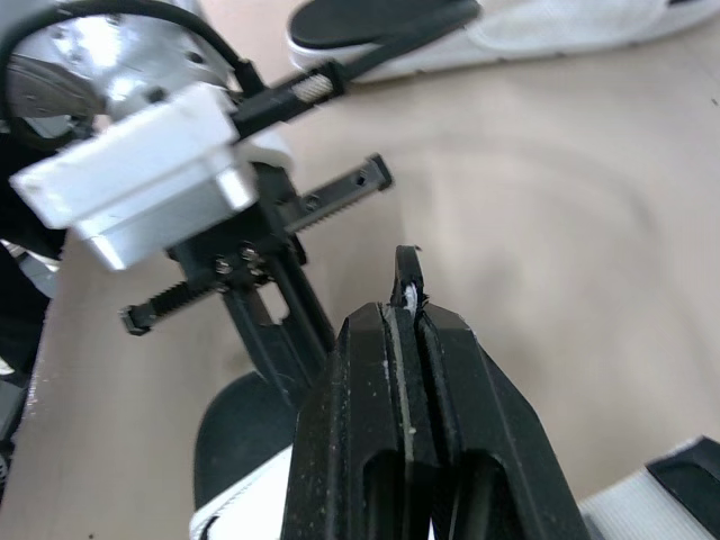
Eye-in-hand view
Relative to the camera, point <437, 339> sits at a depth of 0.07 m.
From point <79, 201> to point <195, 128> it is 0.03 m.
The camera sees point <228, 54> at a depth of 0.16 m.
The depth of point <479, 412> is 0.06 m.
Measured from the camera, point <414, 345> is 0.07 m away.
A straight line from point <228, 54> to point <479, 412> would be 0.16 m long.
The distance from the camera to point <79, 201> is 0.09 m.
